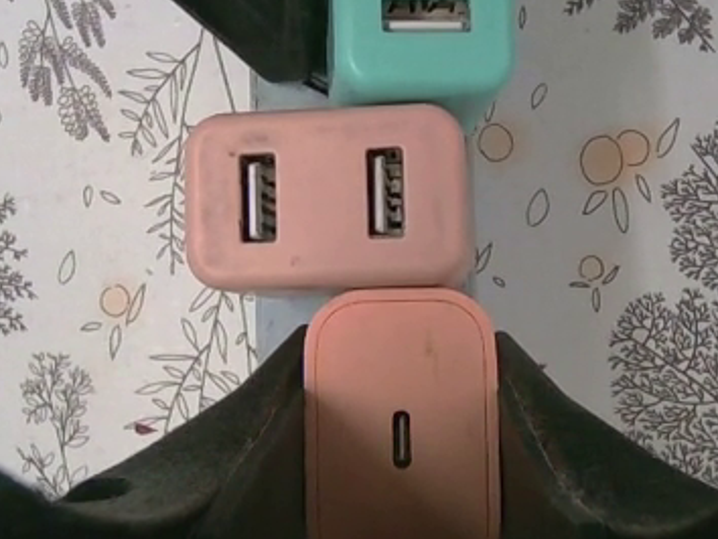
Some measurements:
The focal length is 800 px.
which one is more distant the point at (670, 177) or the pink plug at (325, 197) the point at (670, 177)
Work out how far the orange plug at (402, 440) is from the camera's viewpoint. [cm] approx. 11.4 centimeters
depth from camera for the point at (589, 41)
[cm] approx. 17.7 centimeters
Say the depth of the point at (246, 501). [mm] approx. 82 millimeters
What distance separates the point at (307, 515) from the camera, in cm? approx. 11.9 centimeters
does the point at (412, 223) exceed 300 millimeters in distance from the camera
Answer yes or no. no
